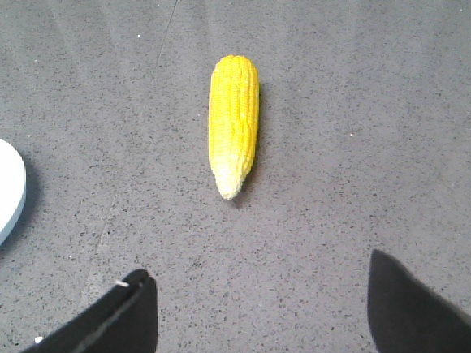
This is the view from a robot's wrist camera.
Input: Quick check: width of the corn?
[A] 4.5 cm
[B] 1.0 cm
[C] 2.1 cm
[D] 0.4 cm
Output: [A] 4.5 cm
Input: How far is the corn from where the picture was taken?
[A] 39.2 cm
[B] 65.9 cm
[C] 110.8 cm
Output: [A] 39.2 cm
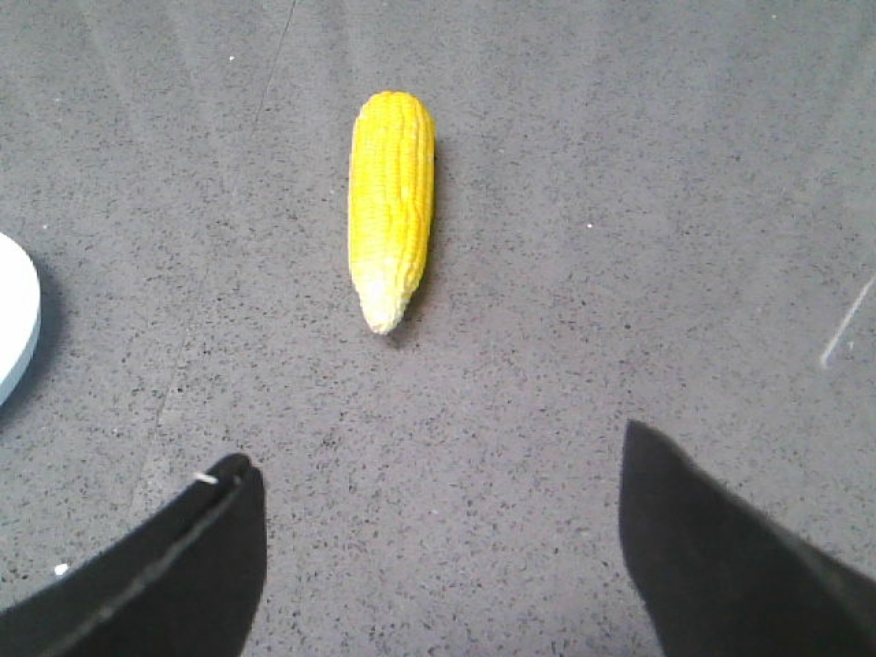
Input: How far is the corn from where the picture was taken?
[A] 70.3 cm
[B] 123.2 cm
[C] 40.2 cm
Output: [C] 40.2 cm
